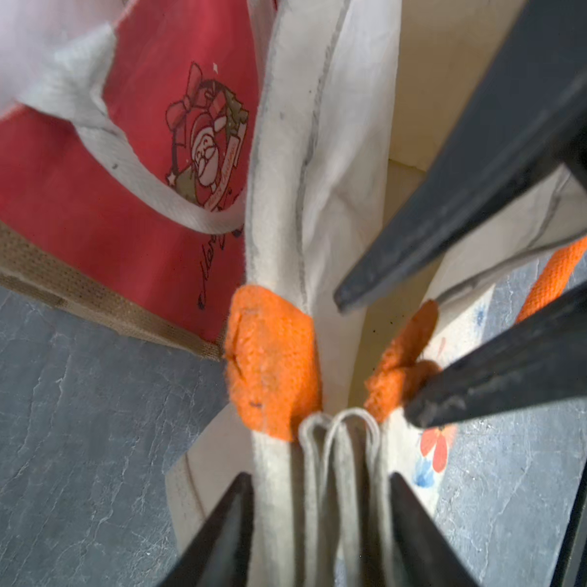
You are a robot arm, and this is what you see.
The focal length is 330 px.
Gripper shoves the white handle located at (x=64, y=94) sideways, camera view: which way does it go, right or left? left
Seen from the wrist camera, if a straight sideways move brings the gripper against the white handle located at (x=64, y=94), which side of the white handle located at (x=64, y=94), left or right, stays untouched? left
